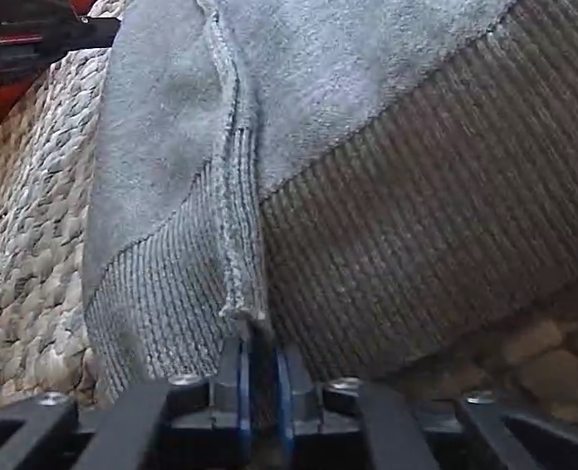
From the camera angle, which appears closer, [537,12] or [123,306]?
[537,12]

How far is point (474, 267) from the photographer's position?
136 mm

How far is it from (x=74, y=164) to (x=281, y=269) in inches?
10.50

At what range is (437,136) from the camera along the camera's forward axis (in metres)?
0.144

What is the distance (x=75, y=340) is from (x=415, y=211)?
0.163m

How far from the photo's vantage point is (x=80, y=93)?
1.521ft

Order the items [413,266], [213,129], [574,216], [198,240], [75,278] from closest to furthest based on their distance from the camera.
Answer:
[574,216]
[413,266]
[198,240]
[213,129]
[75,278]

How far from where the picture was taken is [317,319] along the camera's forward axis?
0.157 m

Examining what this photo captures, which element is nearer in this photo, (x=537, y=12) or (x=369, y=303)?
(x=537, y=12)

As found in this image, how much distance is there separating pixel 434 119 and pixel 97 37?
32.8cm

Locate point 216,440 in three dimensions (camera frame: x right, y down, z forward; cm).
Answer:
(-1.1, 3.2, 9.1)

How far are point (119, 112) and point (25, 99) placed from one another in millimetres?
444

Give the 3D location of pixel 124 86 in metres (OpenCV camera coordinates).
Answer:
(-0.086, -0.077, 0.309)

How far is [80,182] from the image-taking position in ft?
1.166

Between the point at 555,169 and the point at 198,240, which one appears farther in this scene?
the point at 198,240

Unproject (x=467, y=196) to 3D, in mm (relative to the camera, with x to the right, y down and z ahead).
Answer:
(41, -9, 137)

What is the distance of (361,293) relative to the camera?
15.2cm

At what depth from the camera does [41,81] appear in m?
0.639

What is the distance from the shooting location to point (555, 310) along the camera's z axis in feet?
0.429

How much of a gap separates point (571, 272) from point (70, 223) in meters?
0.281

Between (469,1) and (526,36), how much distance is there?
0.023 meters

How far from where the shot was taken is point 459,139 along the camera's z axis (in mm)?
140

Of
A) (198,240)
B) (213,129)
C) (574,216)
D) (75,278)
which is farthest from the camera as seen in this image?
(75,278)
